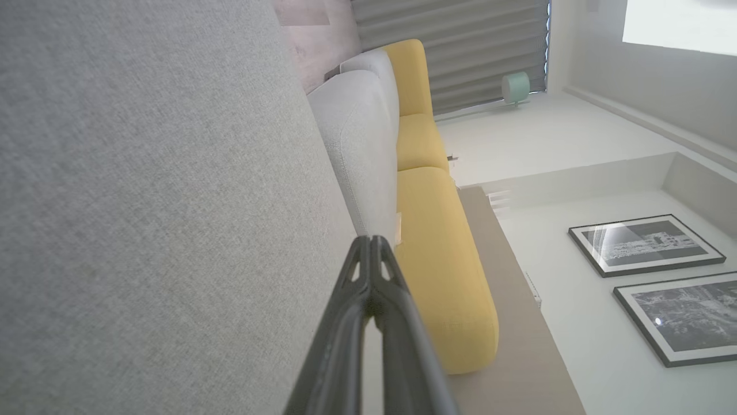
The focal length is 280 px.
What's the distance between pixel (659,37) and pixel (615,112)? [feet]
2.0 ft
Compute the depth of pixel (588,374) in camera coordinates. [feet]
3.6 ft
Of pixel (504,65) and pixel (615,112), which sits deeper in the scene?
pixel (504,65)
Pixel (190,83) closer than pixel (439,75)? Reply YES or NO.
YES
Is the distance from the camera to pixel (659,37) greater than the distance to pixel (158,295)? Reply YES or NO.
YES
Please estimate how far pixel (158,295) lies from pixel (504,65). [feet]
13.2 ft
